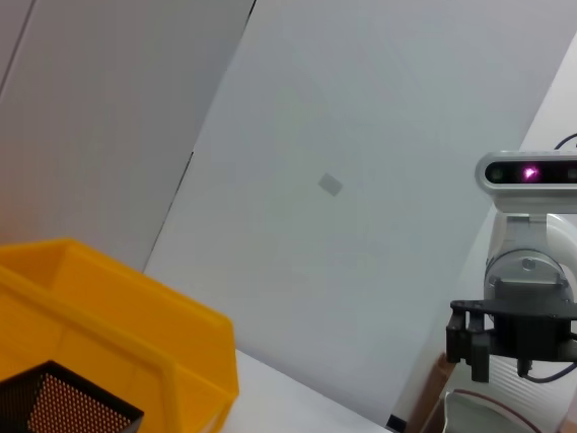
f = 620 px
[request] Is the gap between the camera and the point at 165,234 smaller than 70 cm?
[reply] No.
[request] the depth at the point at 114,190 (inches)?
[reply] 28.8 in.
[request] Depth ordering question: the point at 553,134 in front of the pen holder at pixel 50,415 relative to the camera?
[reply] No.
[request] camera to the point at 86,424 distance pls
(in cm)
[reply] 38.4 cm.
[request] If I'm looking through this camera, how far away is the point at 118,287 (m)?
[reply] 0.593 m.
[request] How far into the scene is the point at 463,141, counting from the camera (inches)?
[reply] 32.4 in.
